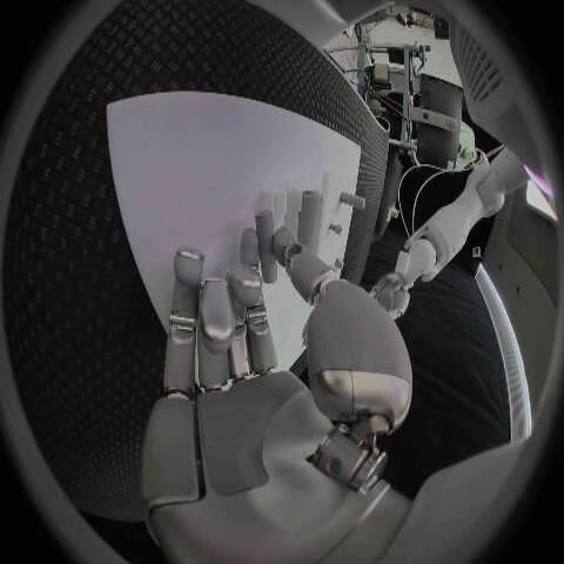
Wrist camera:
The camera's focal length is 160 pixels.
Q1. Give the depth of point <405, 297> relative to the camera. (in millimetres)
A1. About 322 millimetres

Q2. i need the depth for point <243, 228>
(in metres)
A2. About 0.135 metres

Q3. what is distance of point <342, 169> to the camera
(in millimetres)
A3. About 228 millimetres

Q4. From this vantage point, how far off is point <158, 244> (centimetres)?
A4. About 8.7 centimetres

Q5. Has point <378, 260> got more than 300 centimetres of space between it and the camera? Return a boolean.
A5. False

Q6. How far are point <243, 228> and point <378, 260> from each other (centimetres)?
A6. About 209.8 centimetres

